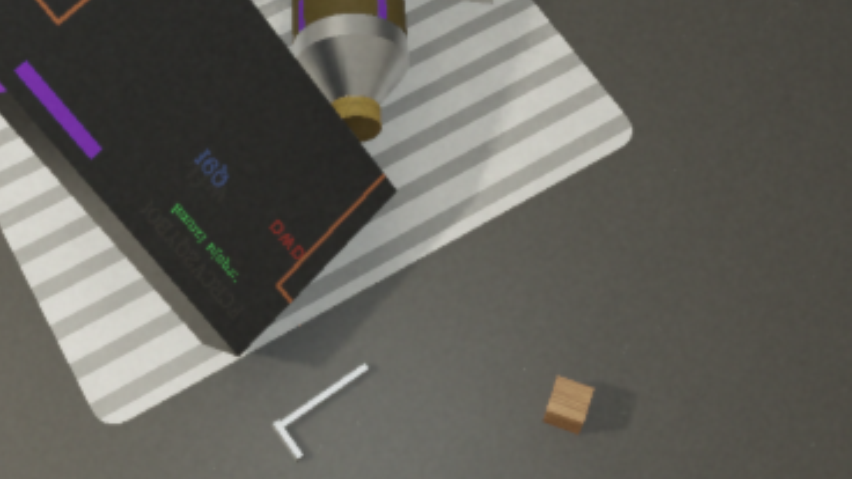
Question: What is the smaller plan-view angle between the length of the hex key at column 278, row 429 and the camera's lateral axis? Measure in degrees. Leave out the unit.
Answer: 37

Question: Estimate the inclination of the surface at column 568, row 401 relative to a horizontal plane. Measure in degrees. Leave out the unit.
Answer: 1

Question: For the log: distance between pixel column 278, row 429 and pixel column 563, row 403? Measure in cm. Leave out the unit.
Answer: 14.5

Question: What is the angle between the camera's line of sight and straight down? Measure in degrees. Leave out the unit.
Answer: 26

